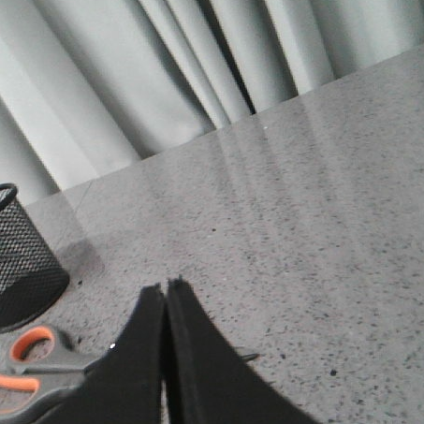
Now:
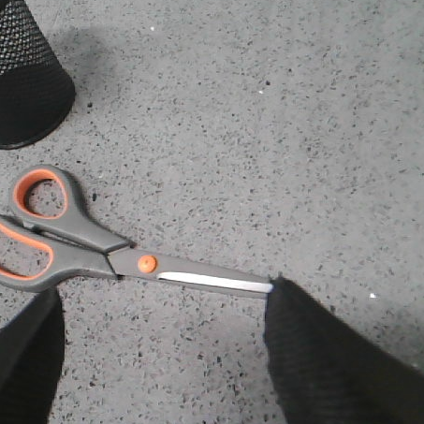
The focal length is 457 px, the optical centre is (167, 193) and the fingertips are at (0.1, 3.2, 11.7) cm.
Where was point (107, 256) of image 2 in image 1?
[86, 373]
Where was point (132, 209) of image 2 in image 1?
[111, 338]
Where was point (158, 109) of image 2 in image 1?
[133, 269]
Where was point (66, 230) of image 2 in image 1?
[51, 364]
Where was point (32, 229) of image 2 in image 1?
[22, 373]
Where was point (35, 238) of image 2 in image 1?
[23, 377]
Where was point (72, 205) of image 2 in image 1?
[58, 344]
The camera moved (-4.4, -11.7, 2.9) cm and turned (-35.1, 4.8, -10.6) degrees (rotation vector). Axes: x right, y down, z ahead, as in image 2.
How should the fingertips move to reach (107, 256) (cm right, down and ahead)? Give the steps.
In image 1: (86, 373)
Lens distortion: small
With the camera's turn undone = (86, 373) rotated by (35.1, -4.8, 10.6) degrees = (43, 63)
Disparity in y = 63 - 256 = -193 px
Pixels from centre = 63 - 193 = -130 px
Depth = (focal length · move down - pixels from centre · move ahead) / disparity = (457 · (-11.7) - (-130) · 2.9) / (-193) = (-5346.9 - (-377)) / (-193) = -4969.9 / (-193) = 25.8 cm
Right of the camera = (x - centre x) · depth / focal length = (107 - 167) · 25.8 / 457 = -3.4 cm
Down from the camera = (y - centre y) · depth / focal length = (256 - 193) · 25.8 / 457 = 3.6 cm
Offset = (right, down, depth) - fingertips = (-3.4, 3.6, 25.8) - (0.1, 3.2, 11.7) = (-3.5, 0.4, 14.1) cm
Would the fingertips close on that exact spot? no
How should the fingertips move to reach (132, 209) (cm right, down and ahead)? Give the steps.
In image 1: (111, 338)
Lens distortion: small
With the camera's turn undone = (111, 338) rotated by (35.1, -4.8, 10.6) degrees = (71, 33)
Disparity in y = 33 - 209 = -176 px
Pixels from centre = 33 - 193 = -160 px
Depth = (focal length · move down - pixels from centre · move ahead) / disparity = (457 · (-11.7) - (-160) · 2.9) / (-176) = (-5346.9 - (-464)) / (-176) = -4882.9 / (-176) = 27.7 cm
Right of the camera = (x - centre x) · depth / focal length = (132 - 167) · 27.7 / 457 = -2.1 cm
Down from the camera = (y - centre y) · depth / focal length = (209 - 193) · 27.7 / 457 = 1.0 cm
Offset = (right, down, depth) - fingertips = (-2.1, 1.0, 27.7) - (0.1, 3.2, 11.7) = (-2.2, -2.2, 16.0) cm
Would the fingertips close on that exact spot? no
